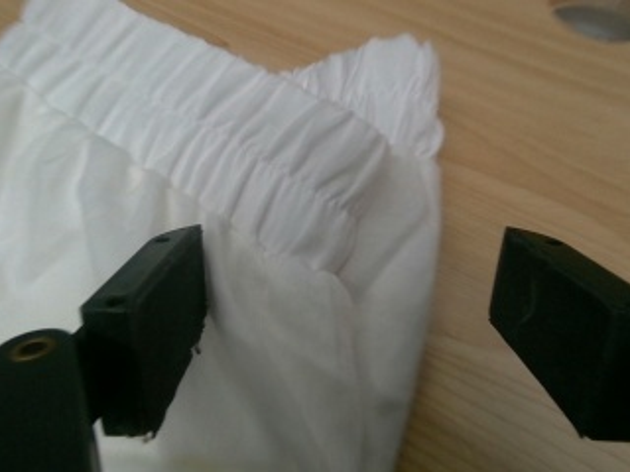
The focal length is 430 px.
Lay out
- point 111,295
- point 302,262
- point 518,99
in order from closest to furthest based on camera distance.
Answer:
point 111,295 → point 302,262 → point 518,99

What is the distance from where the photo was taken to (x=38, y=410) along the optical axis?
51 mm

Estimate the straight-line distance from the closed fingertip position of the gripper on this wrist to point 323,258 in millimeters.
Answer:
16

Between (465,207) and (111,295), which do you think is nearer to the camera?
(111,295)

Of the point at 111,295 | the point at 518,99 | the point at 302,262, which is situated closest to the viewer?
the point at 111,295

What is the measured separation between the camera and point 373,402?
0.099 m

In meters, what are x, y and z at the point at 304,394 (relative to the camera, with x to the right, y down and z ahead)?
(-0.002, 0.035, 0.095)

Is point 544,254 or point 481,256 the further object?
point 481,256

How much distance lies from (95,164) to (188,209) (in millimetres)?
49

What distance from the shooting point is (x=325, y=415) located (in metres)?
0.094

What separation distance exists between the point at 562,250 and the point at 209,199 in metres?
0.106

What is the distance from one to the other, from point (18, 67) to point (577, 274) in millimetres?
227

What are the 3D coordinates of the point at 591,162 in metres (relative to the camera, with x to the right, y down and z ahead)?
(0.101, -0.027, 0.157)

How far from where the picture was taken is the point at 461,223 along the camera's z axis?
0.148 meters

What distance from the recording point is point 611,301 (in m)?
0.069

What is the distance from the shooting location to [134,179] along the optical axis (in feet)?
0.518

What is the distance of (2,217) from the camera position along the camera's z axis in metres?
0.156

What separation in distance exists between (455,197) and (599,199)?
49 mm

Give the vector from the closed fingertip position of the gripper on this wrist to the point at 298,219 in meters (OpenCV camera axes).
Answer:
(-0.012, -0.012, 0.022)

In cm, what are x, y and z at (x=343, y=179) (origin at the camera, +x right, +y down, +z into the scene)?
(0.9, -1.9, 14.3)

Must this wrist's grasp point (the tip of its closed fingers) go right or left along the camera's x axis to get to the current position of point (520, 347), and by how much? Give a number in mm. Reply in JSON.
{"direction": "right", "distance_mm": 37}

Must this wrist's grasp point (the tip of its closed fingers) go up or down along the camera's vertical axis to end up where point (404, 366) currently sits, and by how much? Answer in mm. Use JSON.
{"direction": "down", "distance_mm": 26}

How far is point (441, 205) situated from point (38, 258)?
0.137 meters

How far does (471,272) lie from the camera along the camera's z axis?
0.461 feet

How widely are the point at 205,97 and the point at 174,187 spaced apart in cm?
4.2

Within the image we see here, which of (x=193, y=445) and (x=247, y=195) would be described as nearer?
(x=193, y=445)

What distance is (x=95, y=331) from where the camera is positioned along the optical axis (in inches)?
2.63
